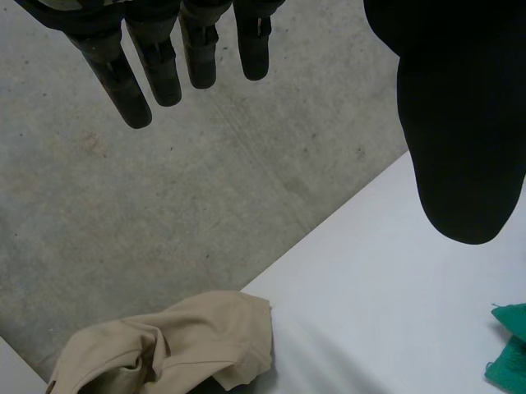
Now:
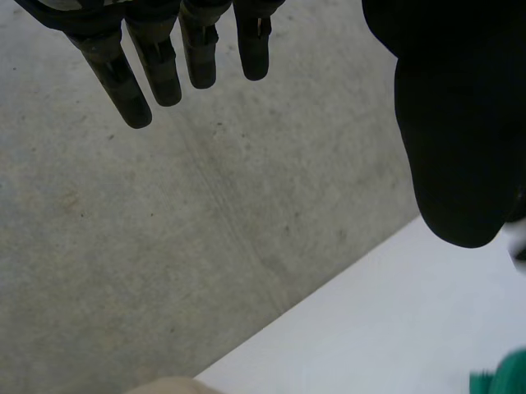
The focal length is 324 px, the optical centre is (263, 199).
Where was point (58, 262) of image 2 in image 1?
[91, 203]
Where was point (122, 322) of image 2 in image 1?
[161, 252]
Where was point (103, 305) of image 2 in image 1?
[140, 239]
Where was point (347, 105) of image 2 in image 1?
[355, 13]
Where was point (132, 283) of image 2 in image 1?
[164, 216]
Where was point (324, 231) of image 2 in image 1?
[342, 150]
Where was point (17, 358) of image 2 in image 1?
[74, 291]
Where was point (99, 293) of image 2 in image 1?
[135, 228]
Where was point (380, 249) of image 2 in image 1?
[399, 162]
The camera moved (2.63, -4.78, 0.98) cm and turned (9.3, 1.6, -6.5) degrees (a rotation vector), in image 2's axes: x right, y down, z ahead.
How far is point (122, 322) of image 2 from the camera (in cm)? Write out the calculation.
Same point in image 1: (161, 252)
Lens distortion: small
With the camera's turn undone = (161, 252) rotated by (-9.3, -1.6, 6.5) degrees = (138, 295)
Disparity in y = 295 - 322 = -27 px
Pixels from centre = 295 - 199 = 96 px
Depth = (focal length * move down - pixels from centre * move ahead) / disparity = (324 * (-4.78) - 96 * 0.98) / (-27) = (-1548.72 - 94.08) / (-27) = -1642.8 / (-27) = 60.8 cm
